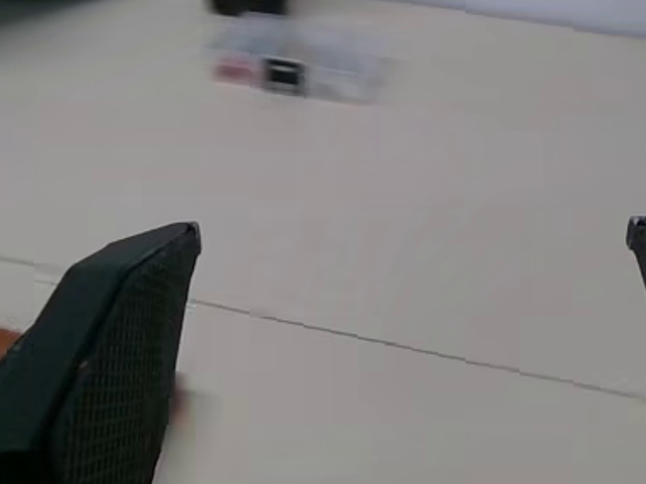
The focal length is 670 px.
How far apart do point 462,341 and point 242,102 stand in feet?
0.824

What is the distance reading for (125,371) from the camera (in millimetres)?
76

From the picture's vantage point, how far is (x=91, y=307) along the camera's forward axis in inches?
2.83

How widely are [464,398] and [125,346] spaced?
0.213 m

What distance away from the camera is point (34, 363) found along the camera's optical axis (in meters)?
0.066

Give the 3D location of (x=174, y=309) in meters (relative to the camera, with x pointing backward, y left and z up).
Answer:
(-0.094, 0.020, -0.009)

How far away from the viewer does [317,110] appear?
46.1 cm

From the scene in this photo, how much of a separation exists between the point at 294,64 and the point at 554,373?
309 mm

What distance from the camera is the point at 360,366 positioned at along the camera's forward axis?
0.280m

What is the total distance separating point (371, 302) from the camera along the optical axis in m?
0.311

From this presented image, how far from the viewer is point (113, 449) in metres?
0.073

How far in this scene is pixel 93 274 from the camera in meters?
0.077

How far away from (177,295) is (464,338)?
21.8 cm

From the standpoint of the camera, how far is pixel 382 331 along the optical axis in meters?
0.297

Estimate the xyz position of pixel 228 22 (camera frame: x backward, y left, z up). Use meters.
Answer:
(-0.571, 0.082, 0.192)

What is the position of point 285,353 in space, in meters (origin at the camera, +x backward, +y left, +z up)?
(-0.283, 0.015, -0.046)
